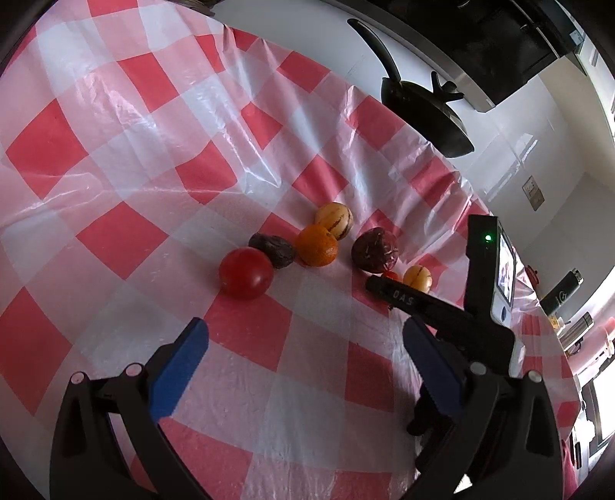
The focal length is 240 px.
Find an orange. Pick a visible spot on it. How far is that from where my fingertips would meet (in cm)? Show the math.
Where the fingertips would meet: at (306, 315), depth ≈ 13.1 cm
Orange: at (314, 244), depth ≈ 21.8 cm
Forward = object depth − fingertip depth = 21.8 − 13.1 = 8.7 cm
Right of the fingertips ≈ 0.8 cm
Down from the fingertips ≈ -4.4 cm
Straight-line distance = √(forward² + right² + down²) = √(8.7² + 0.8² + (-4.4)²) = 9.8 cm
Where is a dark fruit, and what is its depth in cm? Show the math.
Pixel: (280, 252)
Opposite edges: (256, 233), (291, 263)
Span in pixels = √((291 − 256)² + (263 − 233)²) = 46 px
True span ≈ 3.6 cm
Distance from the camera = focal length × true span ÷ span in pixels = 240 × 3.6 ÷ 46 = 18.8 cm
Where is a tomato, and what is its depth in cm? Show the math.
Pixel: (246, 271)
Opposite edges: (218, 273), (273, 273)
Span in pixels = 273 − 218 = 55 px
True span ≈ 3.7 cm
Distance from the camera = focal length × true span ÷ span in pixels = 240 × 3.7 ÷ 55 = 16.1 cm
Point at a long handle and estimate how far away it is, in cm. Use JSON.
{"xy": [394, 72], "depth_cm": 34.8}
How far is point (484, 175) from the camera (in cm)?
96.2
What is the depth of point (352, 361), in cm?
17.8
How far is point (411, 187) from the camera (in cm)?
28.0
